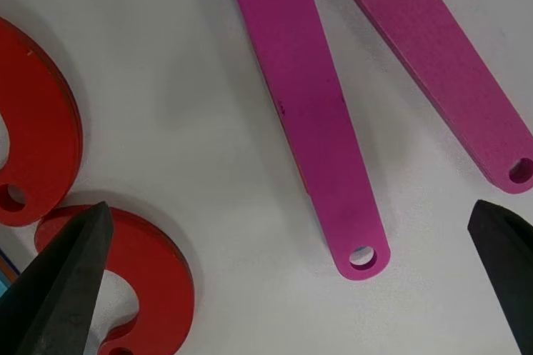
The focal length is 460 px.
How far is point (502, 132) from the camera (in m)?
0.151
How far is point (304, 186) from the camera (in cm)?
15.3
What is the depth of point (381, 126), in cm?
15.4
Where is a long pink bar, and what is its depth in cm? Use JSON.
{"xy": [403, 7], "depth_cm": 13.3}
